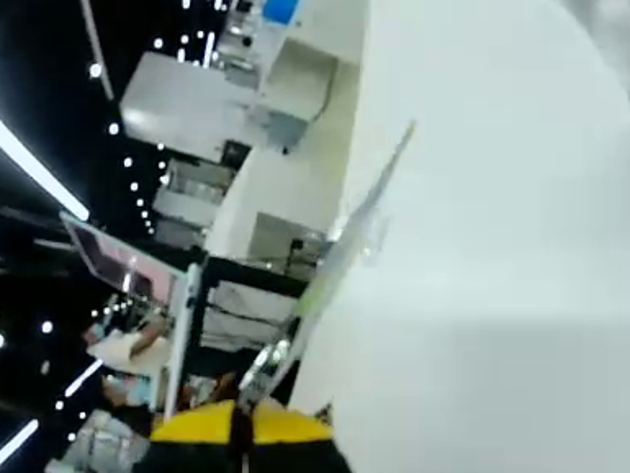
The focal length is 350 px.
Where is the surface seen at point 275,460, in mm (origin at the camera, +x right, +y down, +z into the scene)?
(-7, 57, 73)

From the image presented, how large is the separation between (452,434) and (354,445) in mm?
130

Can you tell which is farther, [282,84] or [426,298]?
[282,84]

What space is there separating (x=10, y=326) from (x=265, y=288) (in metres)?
3.778

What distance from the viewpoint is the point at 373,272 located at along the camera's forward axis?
1.276 feet

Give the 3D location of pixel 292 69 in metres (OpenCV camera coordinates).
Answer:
(-0.168, -1.716, 3.236)

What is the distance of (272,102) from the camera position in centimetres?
341.6

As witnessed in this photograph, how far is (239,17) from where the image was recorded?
4.299 metres

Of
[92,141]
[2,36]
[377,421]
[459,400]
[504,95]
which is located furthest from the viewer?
[92,141]

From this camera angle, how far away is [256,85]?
11.656 feet

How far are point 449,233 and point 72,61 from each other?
3.994 meters

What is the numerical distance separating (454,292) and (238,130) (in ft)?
14.093

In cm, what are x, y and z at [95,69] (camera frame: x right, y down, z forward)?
(-227.2, -189.7, 285.3)

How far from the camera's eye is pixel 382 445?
26.1 cm

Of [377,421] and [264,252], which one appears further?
[264,252]

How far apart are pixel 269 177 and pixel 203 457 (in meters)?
1.926

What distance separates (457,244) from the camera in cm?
27.5

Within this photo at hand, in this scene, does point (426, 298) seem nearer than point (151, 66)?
Yes

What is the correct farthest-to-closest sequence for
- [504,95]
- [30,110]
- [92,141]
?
[92,141] > [30,110] > [504,95]

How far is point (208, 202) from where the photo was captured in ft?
17.147

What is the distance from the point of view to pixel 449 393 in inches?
8.82

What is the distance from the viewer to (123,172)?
15.577 ft

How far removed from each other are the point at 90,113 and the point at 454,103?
455.8cm
